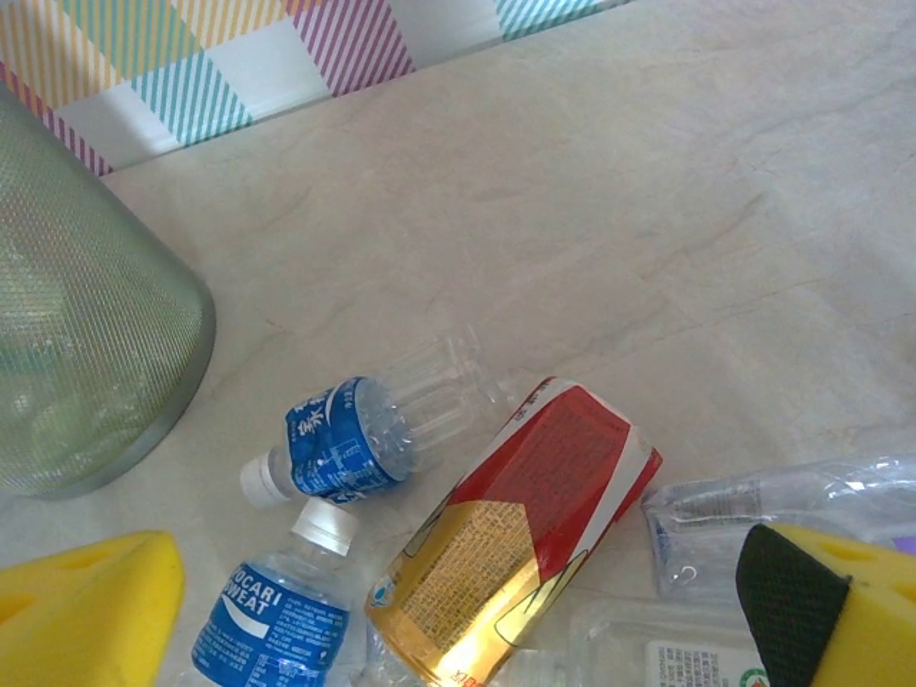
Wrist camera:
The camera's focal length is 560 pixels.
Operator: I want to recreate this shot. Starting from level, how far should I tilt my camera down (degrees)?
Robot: 56
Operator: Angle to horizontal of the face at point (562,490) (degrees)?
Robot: 12
